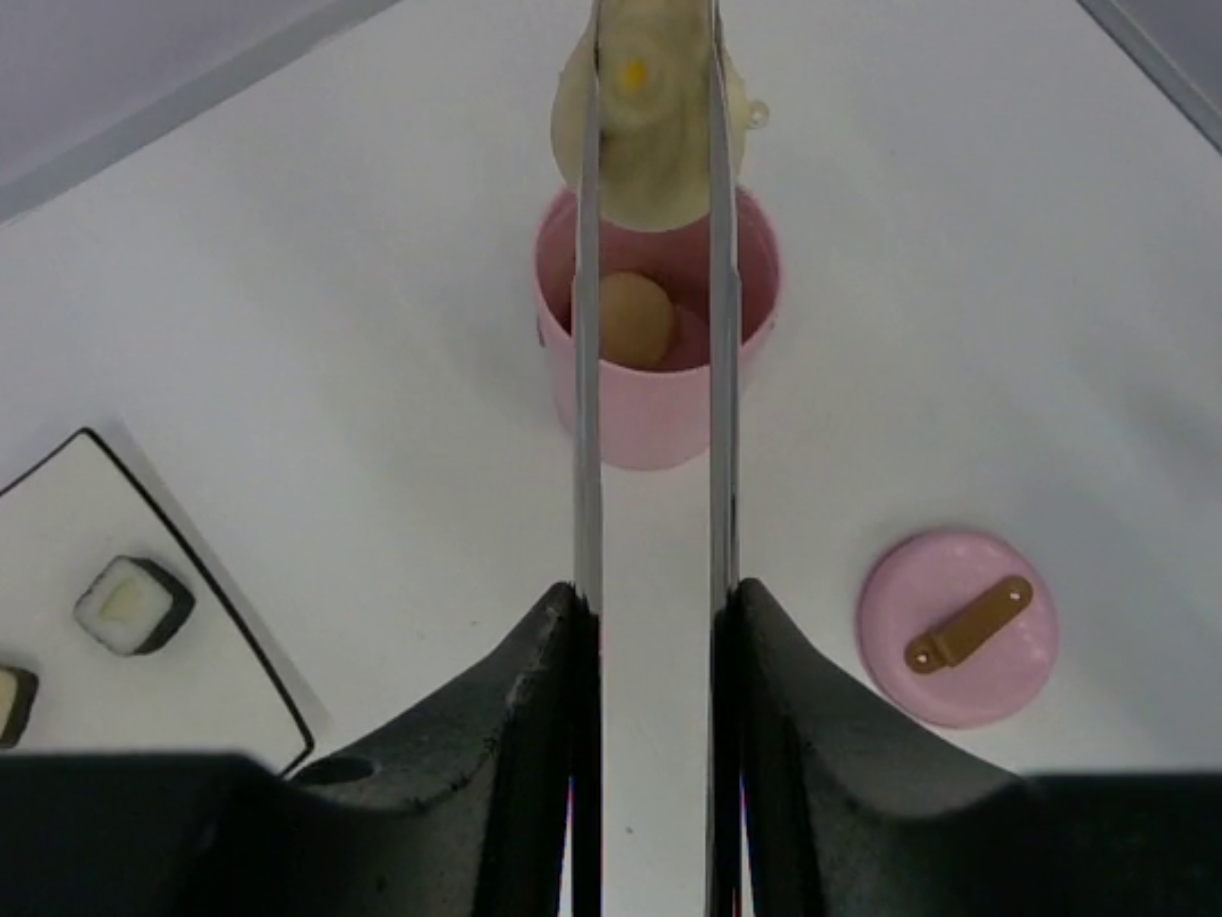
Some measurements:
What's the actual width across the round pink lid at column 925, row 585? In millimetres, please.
107 mm
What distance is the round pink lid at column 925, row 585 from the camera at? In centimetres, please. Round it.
48 cm
